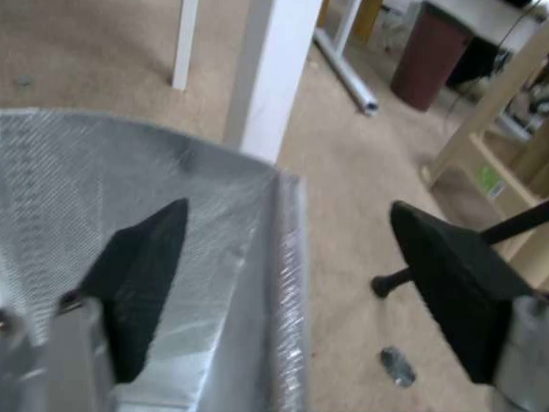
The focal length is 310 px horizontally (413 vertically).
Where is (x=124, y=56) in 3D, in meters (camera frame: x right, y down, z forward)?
(-0.365, -0.271, 0.728)

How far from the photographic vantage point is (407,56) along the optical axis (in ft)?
4.319

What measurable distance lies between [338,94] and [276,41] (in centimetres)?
94.9

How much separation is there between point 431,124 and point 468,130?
43.3 centimetres

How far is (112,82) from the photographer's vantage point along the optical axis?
2.107 feet

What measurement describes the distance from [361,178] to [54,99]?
2.119 feet

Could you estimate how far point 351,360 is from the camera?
41.6cm

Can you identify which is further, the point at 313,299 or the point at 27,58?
the point at 27,58

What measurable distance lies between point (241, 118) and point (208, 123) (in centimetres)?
51.8

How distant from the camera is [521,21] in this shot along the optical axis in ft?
4.869

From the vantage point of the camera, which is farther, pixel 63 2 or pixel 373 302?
pixel 63 2

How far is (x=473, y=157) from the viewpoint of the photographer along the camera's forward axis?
2.643ft

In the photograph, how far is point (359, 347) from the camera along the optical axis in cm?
43.3

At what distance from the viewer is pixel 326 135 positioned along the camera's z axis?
2.730 ft

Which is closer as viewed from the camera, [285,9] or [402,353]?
[285,9]

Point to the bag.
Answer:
(84, 177)

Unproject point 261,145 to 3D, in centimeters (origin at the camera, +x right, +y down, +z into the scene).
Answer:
(-0.8, -2.7, 18.5)

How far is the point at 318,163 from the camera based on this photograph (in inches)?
28.56
